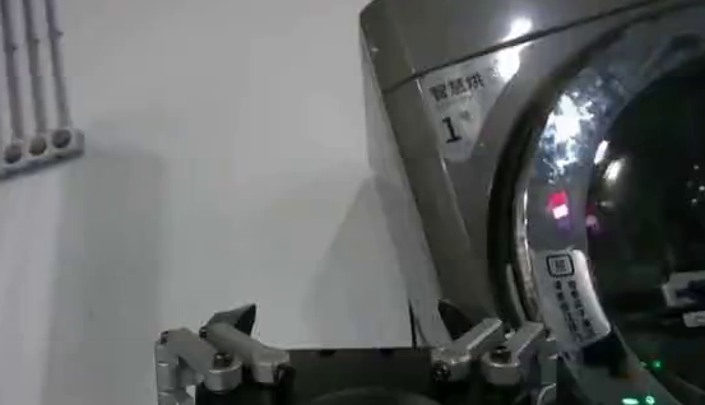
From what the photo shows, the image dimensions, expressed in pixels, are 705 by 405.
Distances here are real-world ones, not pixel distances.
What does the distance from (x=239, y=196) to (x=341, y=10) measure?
0.75 m

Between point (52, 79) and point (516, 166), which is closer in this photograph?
point (516, 166)

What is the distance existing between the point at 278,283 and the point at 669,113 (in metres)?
1.07

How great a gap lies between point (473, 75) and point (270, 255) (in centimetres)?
95.9

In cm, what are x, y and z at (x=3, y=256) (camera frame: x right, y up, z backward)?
(-122.4, -18.9, -140.1)

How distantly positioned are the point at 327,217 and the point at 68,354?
0.96 metres

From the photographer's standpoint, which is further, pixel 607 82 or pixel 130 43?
pixel 130 43

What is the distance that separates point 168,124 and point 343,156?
0.63 m

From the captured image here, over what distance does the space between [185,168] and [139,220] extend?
235mm

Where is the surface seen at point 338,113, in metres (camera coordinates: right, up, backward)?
(-0.049, 0.296, -1.421)

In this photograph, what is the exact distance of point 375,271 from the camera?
1.30 metres

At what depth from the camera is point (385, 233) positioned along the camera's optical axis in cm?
132.4

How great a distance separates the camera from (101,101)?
4.913 feet

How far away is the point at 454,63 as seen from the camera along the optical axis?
1.776 feet

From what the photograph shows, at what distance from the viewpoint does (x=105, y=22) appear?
5.147ft

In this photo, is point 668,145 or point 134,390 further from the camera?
point 134,390

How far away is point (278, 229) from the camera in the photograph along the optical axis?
1350 millimetres

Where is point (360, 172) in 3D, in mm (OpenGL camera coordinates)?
(23, 96, -1373)

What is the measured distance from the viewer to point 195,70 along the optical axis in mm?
1494

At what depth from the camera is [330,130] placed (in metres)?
1.41

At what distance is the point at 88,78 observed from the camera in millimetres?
1522
